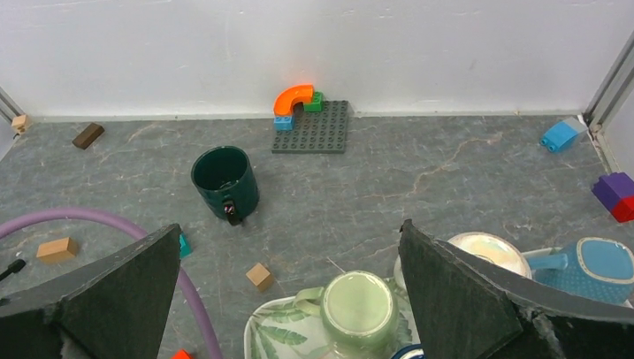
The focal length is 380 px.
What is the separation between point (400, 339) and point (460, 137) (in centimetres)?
35.8

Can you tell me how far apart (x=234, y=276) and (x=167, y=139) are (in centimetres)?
34.4

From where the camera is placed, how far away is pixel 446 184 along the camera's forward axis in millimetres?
600

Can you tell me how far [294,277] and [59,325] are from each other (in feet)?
1.55

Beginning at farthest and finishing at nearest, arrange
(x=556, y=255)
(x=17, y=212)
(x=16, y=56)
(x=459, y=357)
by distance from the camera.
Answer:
(x=16, y=56) > (x=17, y=212) > (x=556, y=255) > (x=459, y=357)

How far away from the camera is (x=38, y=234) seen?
62.0cm

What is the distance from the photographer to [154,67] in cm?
71.5

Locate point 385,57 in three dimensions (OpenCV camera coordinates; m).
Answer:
(0.114, -0.203, 0.652)

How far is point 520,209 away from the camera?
559 millimetres

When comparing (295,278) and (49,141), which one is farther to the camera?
(49,141)

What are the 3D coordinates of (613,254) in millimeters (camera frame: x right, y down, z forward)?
(293, 74, 393)

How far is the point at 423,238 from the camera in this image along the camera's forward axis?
0.12 meters

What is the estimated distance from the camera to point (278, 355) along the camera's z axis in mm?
459

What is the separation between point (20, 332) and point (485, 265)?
0.332ft

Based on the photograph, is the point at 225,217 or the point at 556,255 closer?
the point at 556,255

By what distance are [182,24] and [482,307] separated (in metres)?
0.68

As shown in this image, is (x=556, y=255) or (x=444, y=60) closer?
(x=556, y=255)

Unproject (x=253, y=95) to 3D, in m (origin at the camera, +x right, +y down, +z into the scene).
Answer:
(-0.124, -0.164, 0.740)

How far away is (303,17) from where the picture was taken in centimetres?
61.1

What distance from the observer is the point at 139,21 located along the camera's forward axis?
2.114ft

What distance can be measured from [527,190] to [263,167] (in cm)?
41.1

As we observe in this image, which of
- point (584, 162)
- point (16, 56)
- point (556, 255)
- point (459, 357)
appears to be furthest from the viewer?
point (16, 56)

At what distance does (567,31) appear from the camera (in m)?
0.59
